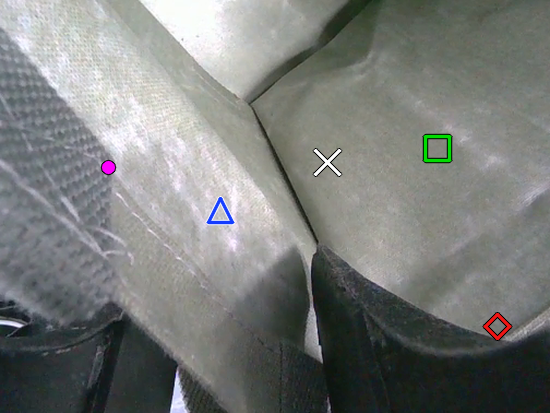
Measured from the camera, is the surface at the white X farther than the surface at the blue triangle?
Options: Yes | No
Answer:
Yes
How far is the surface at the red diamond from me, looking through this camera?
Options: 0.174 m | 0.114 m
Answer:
0.174 m
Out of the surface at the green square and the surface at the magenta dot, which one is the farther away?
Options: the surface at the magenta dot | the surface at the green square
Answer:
the surface at the green square
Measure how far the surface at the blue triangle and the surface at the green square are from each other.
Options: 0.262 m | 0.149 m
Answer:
0.149 m
